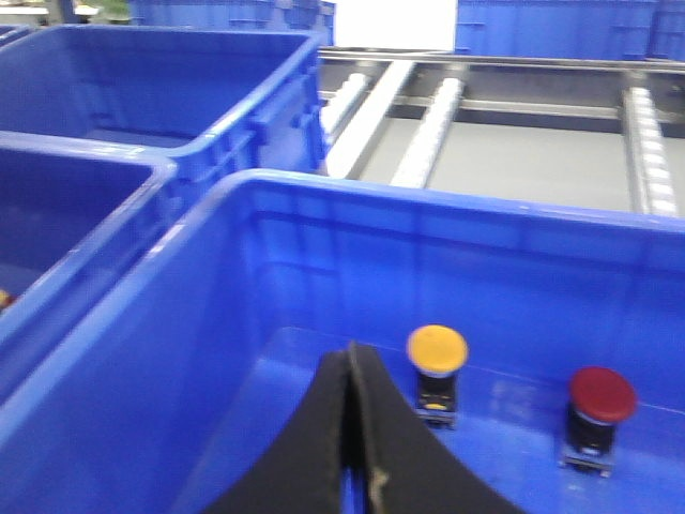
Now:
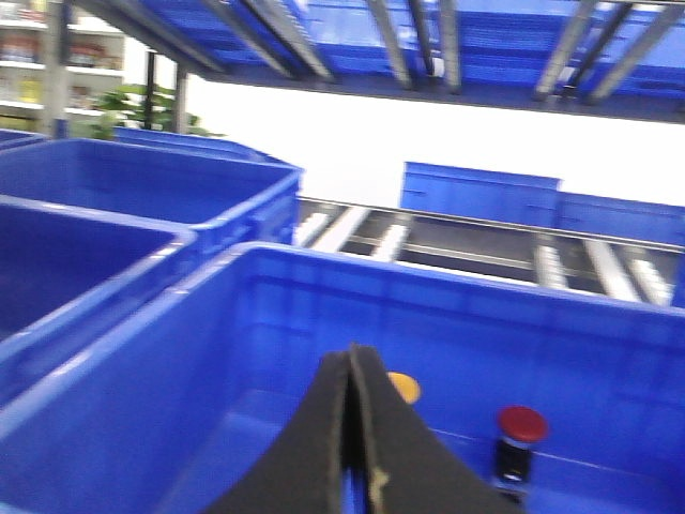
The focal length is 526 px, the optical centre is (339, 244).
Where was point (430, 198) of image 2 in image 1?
[492, 31]
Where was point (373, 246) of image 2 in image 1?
[423, 108]
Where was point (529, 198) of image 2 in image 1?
[618, 17]
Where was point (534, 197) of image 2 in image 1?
[624, 15]
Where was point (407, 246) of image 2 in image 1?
[463, 104]
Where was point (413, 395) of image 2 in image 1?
[457, 357]
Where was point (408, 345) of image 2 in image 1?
[451, 285]
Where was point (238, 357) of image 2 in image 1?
[253, 302]
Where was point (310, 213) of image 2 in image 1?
[347, 75]
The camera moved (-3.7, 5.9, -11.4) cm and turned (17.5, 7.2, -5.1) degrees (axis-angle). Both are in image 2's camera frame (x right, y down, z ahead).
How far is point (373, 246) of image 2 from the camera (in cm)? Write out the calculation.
In image 1: (423, 108)
Lens distortion: small
With the camera's turn undone = (423, 108) rotated by (-17.5, -7.2, 5.1) degrees = (359, 277)
Parallax in y = 277 - 246 = 31 px
Pixels from centre = 277 - 244 = 33 px
Depth = (focal length * move down - pixels from centre * move ahead) / parallax = (526 * 5.9 - 33 * (-11.4)) / 31 = (3103.4 - (-376.2)) / 31 = 3479.6 / 31 = 112.2 cm
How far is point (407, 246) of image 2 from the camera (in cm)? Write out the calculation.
In image 1: (463, 104)
Lens distortion: small
With the camera's turn undone = (463, 104) rotated by (-17.5, -7.2, 5.1) degrees = (396, 277)
Parallax in y = 277 - 246 = 31 px
Pixels from centre = 277 - 244 = 33 px
Depth = (focal length * move down - pixels from centre * move ahead) / parallax = (526 * 5.9 - 33 * (-11.4)) / 31 = (3103.4 - (-376.2)) / 31 = 3479.6 / 31 = 112.2 cm
